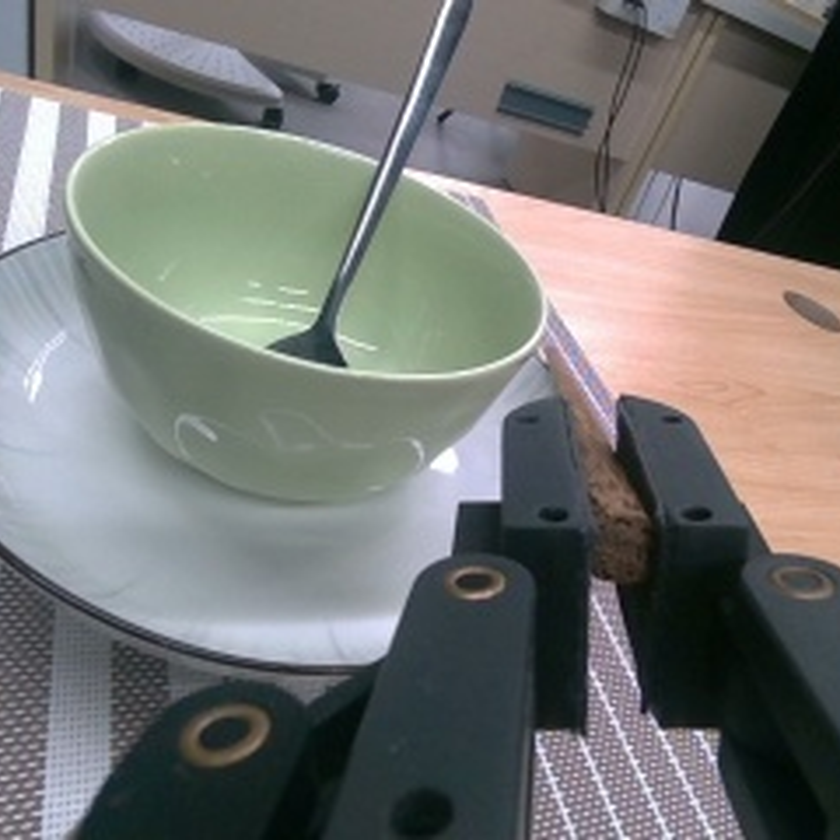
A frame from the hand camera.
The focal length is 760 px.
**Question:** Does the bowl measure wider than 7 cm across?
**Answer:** Yes

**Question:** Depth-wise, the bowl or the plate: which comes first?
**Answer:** The plate

